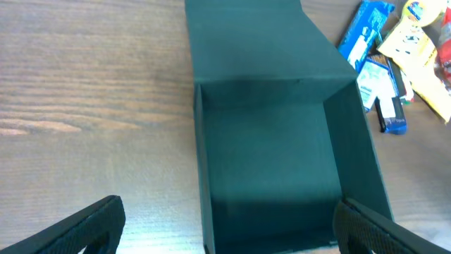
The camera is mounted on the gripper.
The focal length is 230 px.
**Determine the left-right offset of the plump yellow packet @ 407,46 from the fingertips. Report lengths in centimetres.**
28.9 cm to the right.

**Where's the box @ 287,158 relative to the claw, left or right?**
Right.

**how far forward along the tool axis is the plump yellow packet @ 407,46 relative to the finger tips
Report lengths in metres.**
0.313 m.

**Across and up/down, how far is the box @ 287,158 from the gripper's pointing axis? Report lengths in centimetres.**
8.4 cm to the right, then 10.8 cm down.

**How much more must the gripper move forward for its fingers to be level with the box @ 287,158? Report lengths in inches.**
7.8 in.

